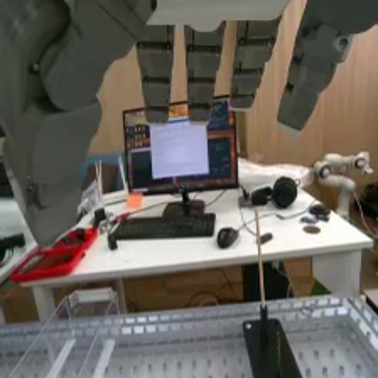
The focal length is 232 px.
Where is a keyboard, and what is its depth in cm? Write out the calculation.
Pixel: (166, 226)
Endpoints: (116, 228), (213, 224)
Span in pixels = sqrt((213 - 116)**2 + (228 - 224)**2) = 97 px
Physical span ~ 41.6 cm
Depth = focal length * physical span / span in pixels = 232 * 41.6 / 97 = 99.5 cm
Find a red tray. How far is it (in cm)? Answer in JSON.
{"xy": [58, 259], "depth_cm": 83.5}
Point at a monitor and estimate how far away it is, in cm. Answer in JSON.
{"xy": [181, 155], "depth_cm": 108.3}
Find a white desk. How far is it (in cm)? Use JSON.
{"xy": [161, 260], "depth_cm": 78.3}
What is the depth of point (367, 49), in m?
2.426
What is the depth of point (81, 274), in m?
0.760
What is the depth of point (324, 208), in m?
0.964
